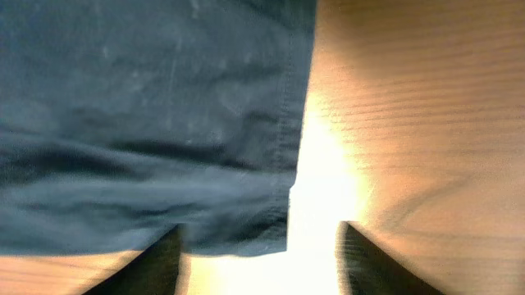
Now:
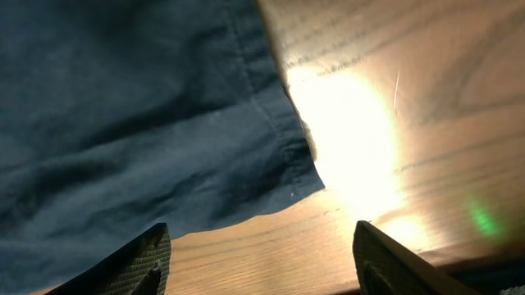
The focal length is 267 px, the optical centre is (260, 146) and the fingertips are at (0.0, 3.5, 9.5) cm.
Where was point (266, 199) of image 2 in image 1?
[244, 244]
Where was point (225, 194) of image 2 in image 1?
[209, 229]
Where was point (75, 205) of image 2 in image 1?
[73, 189]
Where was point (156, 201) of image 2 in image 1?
[147, 213]
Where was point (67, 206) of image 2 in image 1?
[65, 187]
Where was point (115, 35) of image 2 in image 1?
[197, 84]
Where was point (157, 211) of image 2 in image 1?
[144, 222]
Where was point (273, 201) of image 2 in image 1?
[249, 248]
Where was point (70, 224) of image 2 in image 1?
[55, 203]
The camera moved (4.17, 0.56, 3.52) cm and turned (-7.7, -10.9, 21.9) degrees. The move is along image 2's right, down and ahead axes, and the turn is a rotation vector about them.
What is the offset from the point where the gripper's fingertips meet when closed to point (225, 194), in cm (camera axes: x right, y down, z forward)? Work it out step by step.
Same point in image 1: (209, 229)
Lens distortion: small
Without the rotation = (209, 229) rotated by (7.7, 10.9, -21.9) degrees = (287, 194)
Disparity in x = 287 − 225 = 62 px
Pixels from centre = 287 − 260 = 27 px
Depth = (focal length × move right − pixels from centre × move ahead) ÷ disparity = (267 × 4.17 − 27 × 3.52) ÷ 62 = (1113.39 − 95.04) ÷ 62 = 1018.35 ÷ 62 = 16.4 cm
Right of the camera = (x − centre x) × depth ÷ focal length = (225 − 260) × 16.4 ÷ 267 = -2.1 cm
Down from the camera = (y − centre y) × depth ÷ focal length = (194 − 146) × 16.4 ÷ 267 = 2.9 cm
Offset = (right, down, depth) − fingertips = (-2.1, 2.9, 16.4) − (0.0, 3.5, 9.5) = (-2.1, -0.6, 6.9) cm
Between the fingers? no
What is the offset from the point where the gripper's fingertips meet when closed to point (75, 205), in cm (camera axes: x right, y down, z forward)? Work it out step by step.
Same point in image 1: (73, 189)
Lens distortion: small
Without the rotation = (73, 189) rotated by (7.7, 10.9, -21.9) degrees = (162, 201)
Disparity in x = 162 − 75 = 87 px
Pixels from centre = 162 − 260 = -98 px
Depth = (focal length × move right − pixels from centre × move ahead) ÷ disparity = (267 × 4.17 − (-98) × 3.52) ÷ 87 = (1113.39 − (-344.96)) ÷ 87 = 1458.35 ÷ 87 = 16.8 cm
Right of the camera = (x − centre x) × depth ÷ focal length = (75 − 260) × 16.8 ÷ 267 = -11.6 cm
Down from the camera = (y − centre y) × depth ÷ focal length = (205 − 146) × 16.8 ÷ 267 = 3.7 cm
Offset = (right, down, depth) − fingertips = (-11.6, 3.7, 16.8) − (0.0, 3.5, 9.5) = (-11.6, 0.2, 7.3) cm
Between the fingers? no
